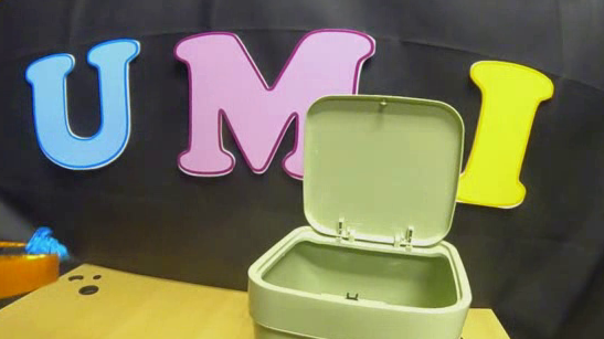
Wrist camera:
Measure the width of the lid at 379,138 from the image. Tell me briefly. Around 198 mm across.
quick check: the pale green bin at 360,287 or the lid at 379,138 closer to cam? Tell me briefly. Looks like the lid.
